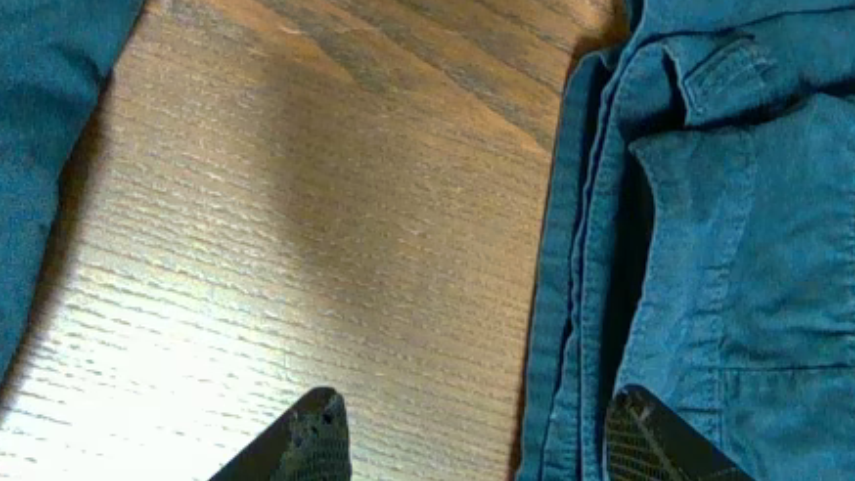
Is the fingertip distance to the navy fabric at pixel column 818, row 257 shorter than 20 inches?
yes
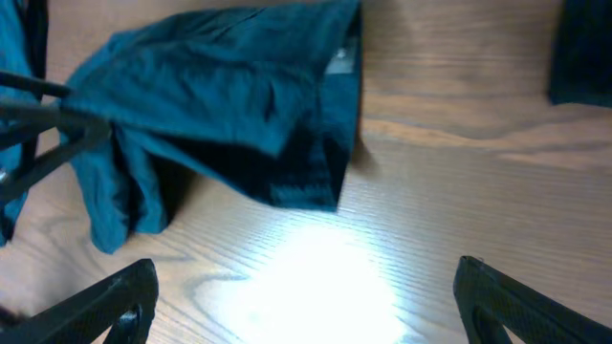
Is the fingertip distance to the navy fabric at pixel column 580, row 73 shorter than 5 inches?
no
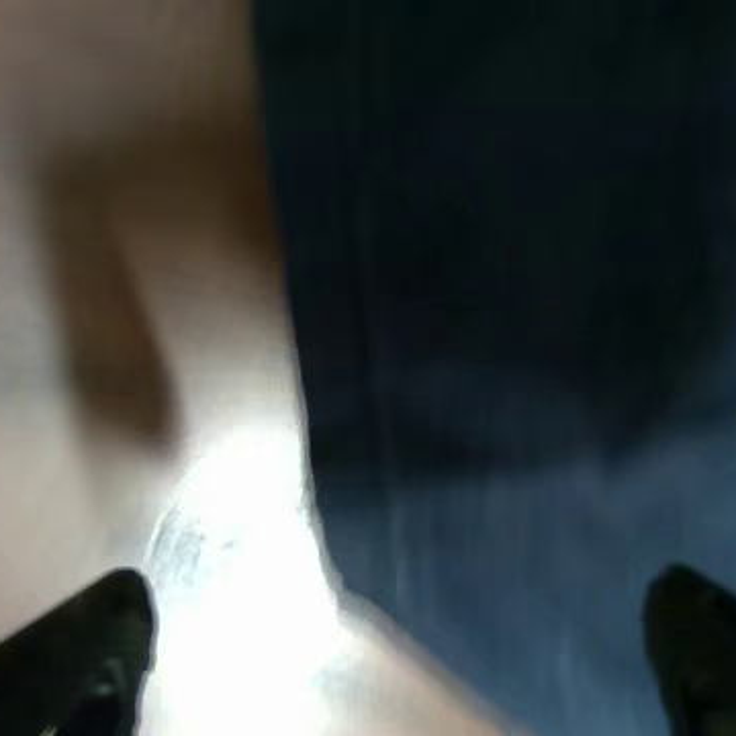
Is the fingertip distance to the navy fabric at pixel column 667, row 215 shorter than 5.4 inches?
yes
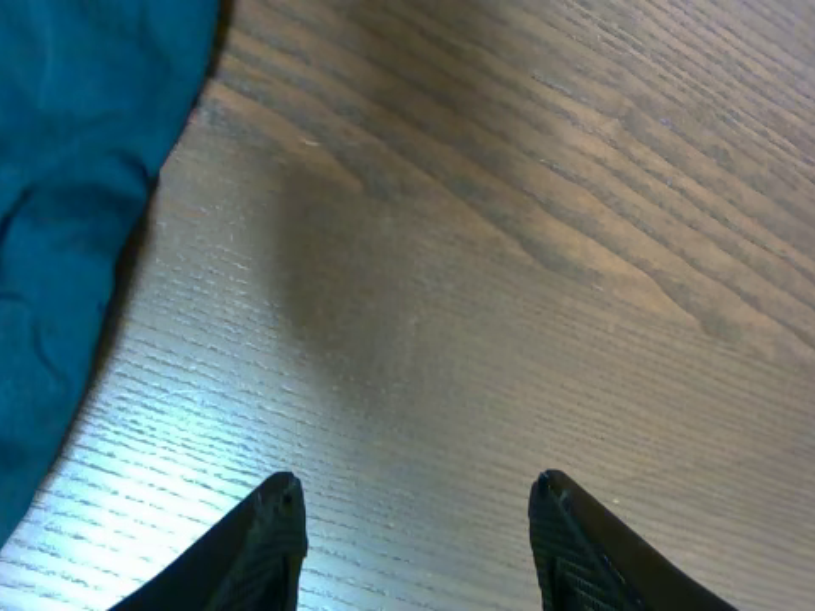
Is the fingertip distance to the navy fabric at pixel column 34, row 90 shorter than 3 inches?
no
